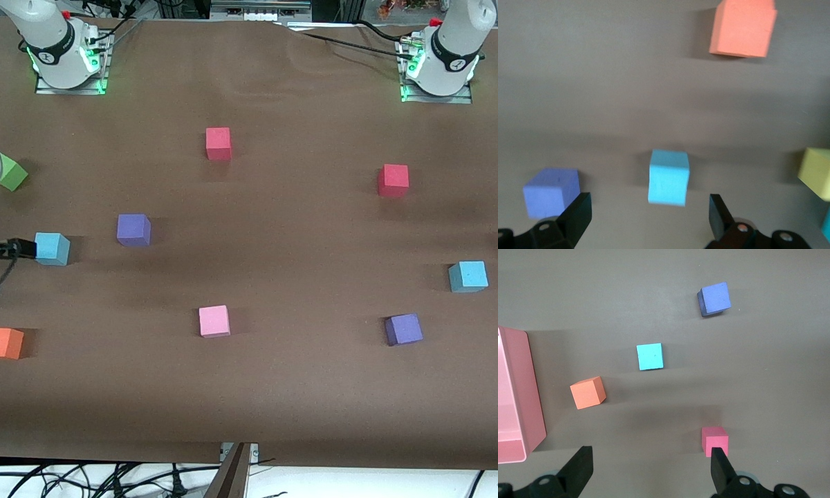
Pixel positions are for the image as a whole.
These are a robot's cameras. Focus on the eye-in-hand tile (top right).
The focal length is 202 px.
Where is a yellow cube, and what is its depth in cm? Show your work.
Pixel: (817, 171)
Edges: (814, 147), (814, 191)
Apparent span = 191 - 147 = 44 px
True span: about 7.1 cm
Distance from the camera = focal length * true span / apparent span = 202 * 7.1 / 44 = 32.6 cm
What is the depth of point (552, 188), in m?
0.312
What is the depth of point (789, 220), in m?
0.384
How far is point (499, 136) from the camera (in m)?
0.352
